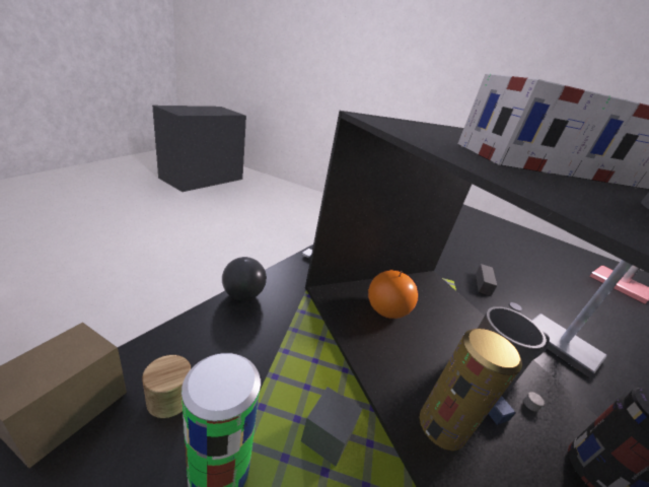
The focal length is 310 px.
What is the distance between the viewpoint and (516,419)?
1.268 feet

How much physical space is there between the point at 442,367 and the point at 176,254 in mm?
1872

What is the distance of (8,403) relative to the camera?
9.56 inches

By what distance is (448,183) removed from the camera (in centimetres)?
53.8

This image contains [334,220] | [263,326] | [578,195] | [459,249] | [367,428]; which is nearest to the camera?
[578,195]

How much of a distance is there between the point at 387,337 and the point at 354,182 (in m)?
0.23

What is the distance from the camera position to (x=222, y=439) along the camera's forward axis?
0.21 metres

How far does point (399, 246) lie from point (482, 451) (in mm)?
322

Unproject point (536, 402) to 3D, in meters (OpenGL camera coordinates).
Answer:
(0.269, -0.201, -0.398)

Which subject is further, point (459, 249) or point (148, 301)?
point (148, 301)

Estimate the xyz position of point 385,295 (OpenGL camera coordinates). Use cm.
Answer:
(9.1, -7.8, -46.8)

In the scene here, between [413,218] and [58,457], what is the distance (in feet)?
1.74

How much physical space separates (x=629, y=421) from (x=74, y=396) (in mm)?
512

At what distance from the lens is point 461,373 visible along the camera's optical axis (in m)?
0.29

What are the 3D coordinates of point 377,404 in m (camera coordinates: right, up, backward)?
(0.063, -0.189, -0.370)

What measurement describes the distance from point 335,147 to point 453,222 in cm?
30.9

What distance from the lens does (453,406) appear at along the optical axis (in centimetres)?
30.8

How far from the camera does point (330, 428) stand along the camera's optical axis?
300 mm

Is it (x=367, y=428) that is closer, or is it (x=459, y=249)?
(x=367, y=428)

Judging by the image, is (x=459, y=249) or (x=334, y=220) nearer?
(x=334, y=220)

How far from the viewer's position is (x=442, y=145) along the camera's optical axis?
31.2cm

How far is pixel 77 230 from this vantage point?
6.484 ft

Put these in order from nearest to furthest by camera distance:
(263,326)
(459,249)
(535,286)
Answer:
(263,326)
(535,286)
(459,249)
